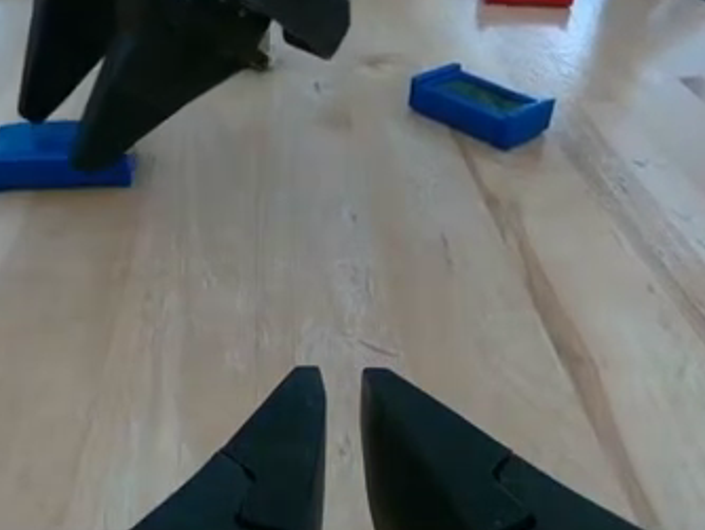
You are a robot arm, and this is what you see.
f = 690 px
1. how much further forward from the jaw tips to the blue block at pixel (24, 159)
Answer in centimeters. Round it.
That'd be 18 cm.
2. Before approaching the blue block at pixel (24, 159), how far must I move horizontally and vertically to be lined up in centimeters? Round it.
11 cm to the left and 0 cm up, then it's aligned.
